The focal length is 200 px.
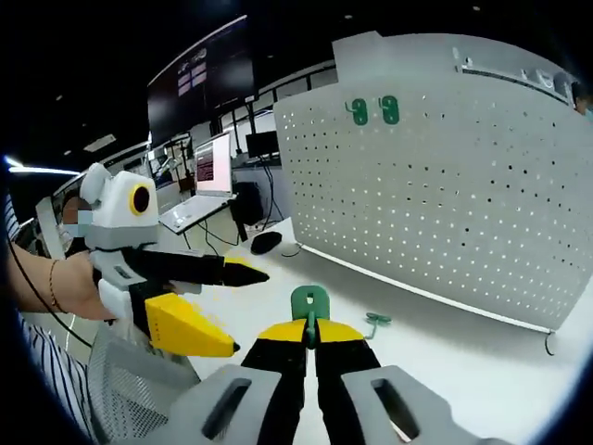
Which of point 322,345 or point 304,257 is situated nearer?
point 322,345

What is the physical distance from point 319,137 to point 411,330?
0.378 meters

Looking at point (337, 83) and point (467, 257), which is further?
point (337, 83)

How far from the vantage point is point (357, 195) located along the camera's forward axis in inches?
13.43

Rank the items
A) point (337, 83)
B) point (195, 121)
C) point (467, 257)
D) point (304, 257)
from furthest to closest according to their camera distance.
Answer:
point (195, 121) > point (304, 257) > point (337, 83) > point (467, 257)

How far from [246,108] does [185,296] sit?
5426 mm

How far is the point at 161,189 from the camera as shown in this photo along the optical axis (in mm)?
3127

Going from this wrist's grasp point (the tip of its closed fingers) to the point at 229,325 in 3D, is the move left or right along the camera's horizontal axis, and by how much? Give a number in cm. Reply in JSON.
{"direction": "left", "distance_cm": 15.9}

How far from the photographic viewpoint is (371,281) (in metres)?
0.380

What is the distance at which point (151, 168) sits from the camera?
3.639 m

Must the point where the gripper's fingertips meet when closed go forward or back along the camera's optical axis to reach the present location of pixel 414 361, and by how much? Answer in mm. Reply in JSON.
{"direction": "forward", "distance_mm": 78}

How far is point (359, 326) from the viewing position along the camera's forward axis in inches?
11.31

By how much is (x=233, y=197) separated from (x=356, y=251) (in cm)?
48.7

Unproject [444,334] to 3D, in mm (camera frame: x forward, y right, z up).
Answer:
(228, 223, -175)

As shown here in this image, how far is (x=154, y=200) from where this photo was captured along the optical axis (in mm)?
143

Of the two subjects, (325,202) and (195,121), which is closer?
(325,202)

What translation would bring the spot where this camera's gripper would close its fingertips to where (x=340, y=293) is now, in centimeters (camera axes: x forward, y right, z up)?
(23.8, 5.2, -7.3)

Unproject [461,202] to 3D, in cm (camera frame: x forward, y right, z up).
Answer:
(21.3, 21.7, 3.5)

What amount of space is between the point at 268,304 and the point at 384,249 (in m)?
0.247

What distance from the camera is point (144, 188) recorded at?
0.126 meters

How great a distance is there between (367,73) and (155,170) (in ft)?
16.188

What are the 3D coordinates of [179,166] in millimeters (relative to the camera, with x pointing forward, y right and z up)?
(3660, -2978, 1416)

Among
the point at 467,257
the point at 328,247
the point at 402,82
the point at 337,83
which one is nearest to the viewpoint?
the point at 402,82

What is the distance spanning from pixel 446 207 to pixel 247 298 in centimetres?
40.1

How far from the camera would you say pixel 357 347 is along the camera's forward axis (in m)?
0.072

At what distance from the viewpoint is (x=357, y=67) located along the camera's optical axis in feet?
6.905

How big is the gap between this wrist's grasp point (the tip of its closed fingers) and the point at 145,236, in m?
0.171
